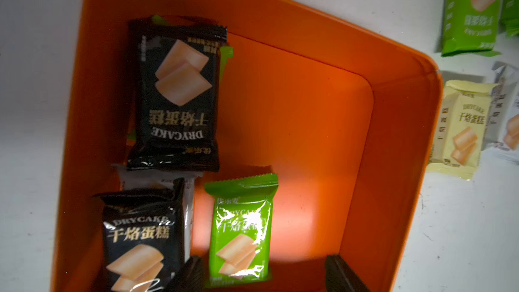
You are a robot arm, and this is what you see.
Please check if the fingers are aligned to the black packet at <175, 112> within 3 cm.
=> No.
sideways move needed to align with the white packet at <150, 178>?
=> Left 7.5 cm.
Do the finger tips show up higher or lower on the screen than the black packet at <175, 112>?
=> Lower.
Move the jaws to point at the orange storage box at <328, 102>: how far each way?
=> Right 5.2 cm, up 4.8 cm.
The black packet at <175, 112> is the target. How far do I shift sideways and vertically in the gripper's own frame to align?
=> Left 5.2 cm, up 5.5 cm.
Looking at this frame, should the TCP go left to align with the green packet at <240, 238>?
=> Yes.
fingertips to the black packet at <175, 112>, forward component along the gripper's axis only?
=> 4.8 cm.
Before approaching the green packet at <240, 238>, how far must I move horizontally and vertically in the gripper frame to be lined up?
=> Left 1.9 cm, down 3.0 cm.
